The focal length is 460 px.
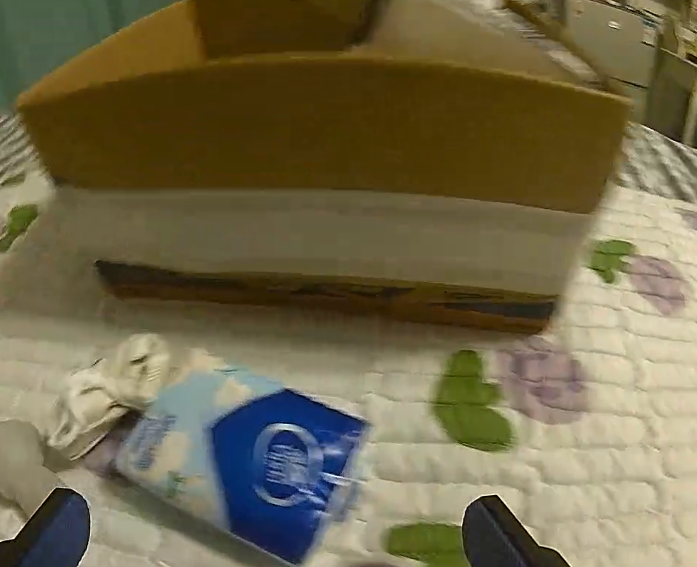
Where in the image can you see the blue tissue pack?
(248, 459)

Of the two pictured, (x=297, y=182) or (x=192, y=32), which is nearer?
(x=297, y=182)

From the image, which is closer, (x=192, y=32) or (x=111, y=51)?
(x=111, y=51)

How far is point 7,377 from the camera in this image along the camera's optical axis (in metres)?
0.169

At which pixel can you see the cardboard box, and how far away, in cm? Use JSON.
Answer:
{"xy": [322, 139], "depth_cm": 13.4}

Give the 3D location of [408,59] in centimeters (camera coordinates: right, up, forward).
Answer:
(1.8, 6.2, 11.5)

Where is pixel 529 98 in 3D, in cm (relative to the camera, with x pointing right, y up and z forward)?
(5.3, 5.4, 11.6)

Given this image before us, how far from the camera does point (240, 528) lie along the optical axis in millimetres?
112

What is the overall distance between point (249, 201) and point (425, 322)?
0.088 meters

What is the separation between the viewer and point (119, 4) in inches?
45.44

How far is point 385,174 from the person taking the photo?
0.140m

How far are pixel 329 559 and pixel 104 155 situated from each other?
0.157m

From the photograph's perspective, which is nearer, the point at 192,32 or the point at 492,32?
the point at 492,32

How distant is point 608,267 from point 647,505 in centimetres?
13.1

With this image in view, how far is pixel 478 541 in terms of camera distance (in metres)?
0.095

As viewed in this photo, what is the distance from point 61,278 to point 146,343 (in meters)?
0.101

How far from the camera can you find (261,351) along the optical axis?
0.182 m

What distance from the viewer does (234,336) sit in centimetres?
18.8

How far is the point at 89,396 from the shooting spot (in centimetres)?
14.0
